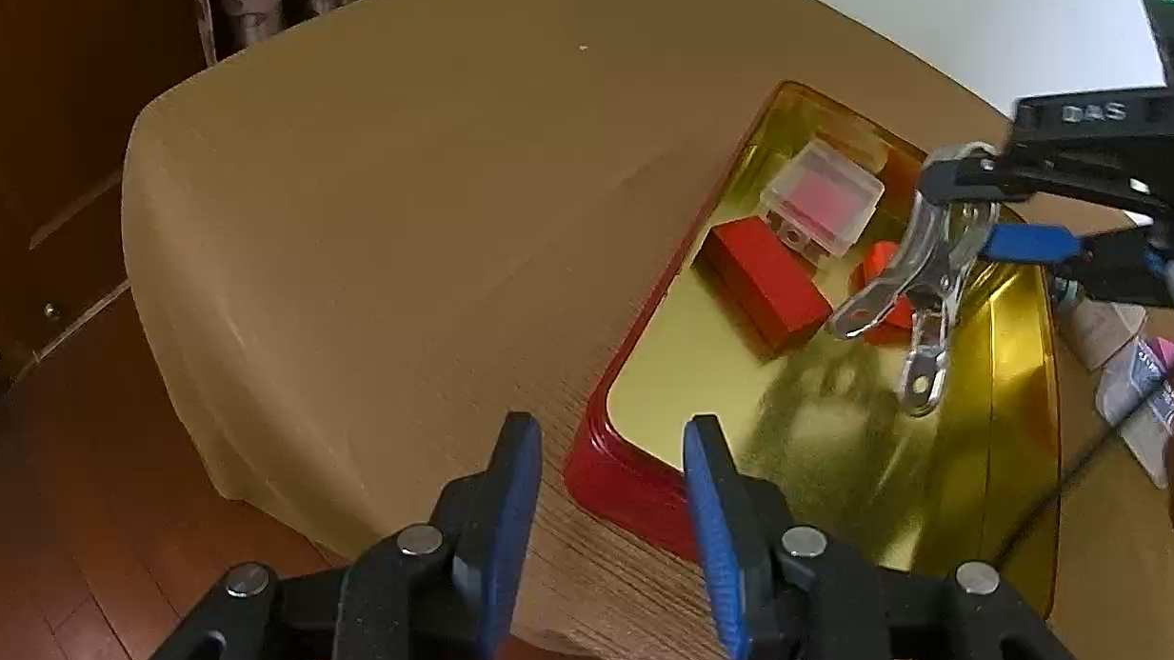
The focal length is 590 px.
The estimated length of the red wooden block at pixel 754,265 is 0.067 meters.
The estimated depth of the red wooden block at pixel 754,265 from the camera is 0.268 meters.
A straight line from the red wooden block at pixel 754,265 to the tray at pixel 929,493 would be 0.136 meters long.
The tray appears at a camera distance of 0.221 meters.
